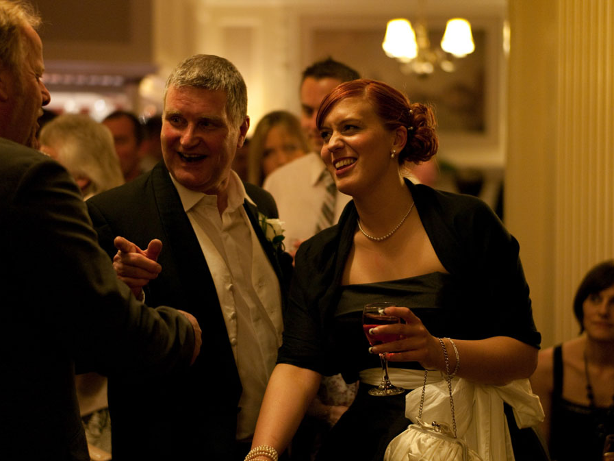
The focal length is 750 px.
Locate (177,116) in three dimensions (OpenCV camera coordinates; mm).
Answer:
(-374, -331, 2171)

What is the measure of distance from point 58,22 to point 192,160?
19.5 ft

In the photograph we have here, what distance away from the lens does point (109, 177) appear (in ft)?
11.1

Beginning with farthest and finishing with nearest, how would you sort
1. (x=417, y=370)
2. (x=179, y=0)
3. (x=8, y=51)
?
(x=179, y=0)
(x=417, y=370)
(x=8, y=51)

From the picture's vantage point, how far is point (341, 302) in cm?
222

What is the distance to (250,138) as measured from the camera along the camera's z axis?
464 centimetres

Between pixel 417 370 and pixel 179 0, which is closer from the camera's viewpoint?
pixel 417 370

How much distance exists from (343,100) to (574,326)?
9.06ft

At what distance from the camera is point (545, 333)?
178 inches

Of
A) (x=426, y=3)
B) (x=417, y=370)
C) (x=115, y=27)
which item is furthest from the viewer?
(x=426, y=3)

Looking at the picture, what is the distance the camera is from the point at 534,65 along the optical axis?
462 centimetres

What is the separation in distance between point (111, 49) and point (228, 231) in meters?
5.78

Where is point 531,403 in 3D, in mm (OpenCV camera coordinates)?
(636, 488, 2126)

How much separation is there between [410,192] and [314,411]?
0.78m

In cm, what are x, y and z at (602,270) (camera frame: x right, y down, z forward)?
(140, 19, 356)

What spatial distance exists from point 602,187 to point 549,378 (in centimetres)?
132

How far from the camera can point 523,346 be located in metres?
2.10

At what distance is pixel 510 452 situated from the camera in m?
2.07

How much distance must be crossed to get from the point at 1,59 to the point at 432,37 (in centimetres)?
1028

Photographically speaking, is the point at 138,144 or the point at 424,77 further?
the point at 424,77

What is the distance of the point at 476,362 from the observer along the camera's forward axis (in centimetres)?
200

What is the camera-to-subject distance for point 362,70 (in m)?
10.9

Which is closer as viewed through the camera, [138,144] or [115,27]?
[138,144]
